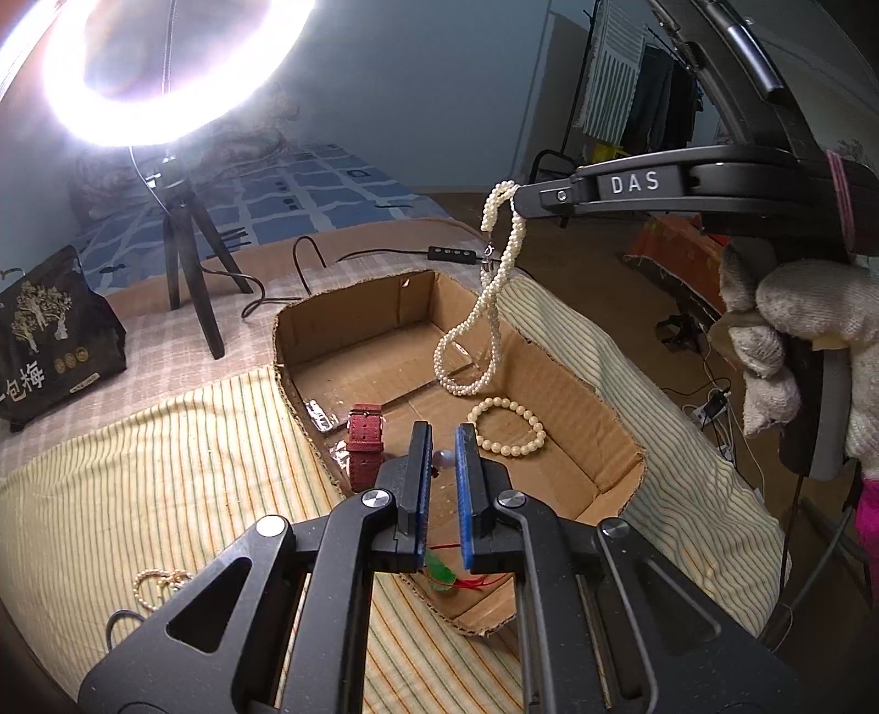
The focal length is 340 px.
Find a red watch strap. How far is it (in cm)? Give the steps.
Pixel: (364, 420)
Edge pixels: (347, 447), (383, 447)
Size in pixels = 383 - 347 = 36 px
Actual size ≈ 2.0 cm
Depth = focal length · actual size / size in pixels = 340 · 2.0 / 36 = 18.9 cm
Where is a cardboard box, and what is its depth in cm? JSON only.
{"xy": [364, 340], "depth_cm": 31.8}
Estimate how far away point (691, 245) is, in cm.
115.0
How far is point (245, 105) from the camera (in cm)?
64.8
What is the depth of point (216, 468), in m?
0.203
